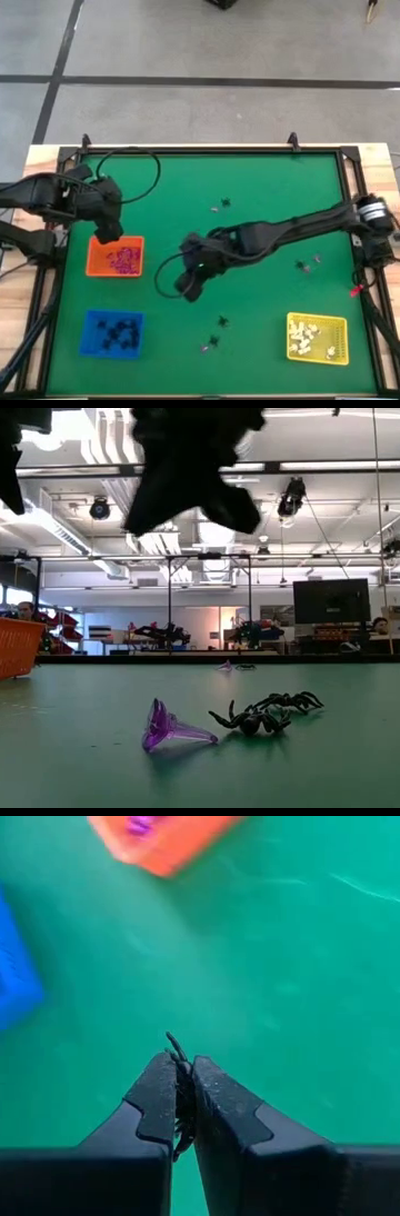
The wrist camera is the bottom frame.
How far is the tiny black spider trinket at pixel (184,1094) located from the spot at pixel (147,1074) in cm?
About 1.2 cm

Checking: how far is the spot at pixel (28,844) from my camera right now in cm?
About 29.3 cm

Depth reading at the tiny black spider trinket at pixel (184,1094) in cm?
About 9.6 cm

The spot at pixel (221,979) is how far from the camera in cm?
About 23.8 cm

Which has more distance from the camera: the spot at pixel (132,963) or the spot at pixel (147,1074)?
The spot at pixel (132,963)

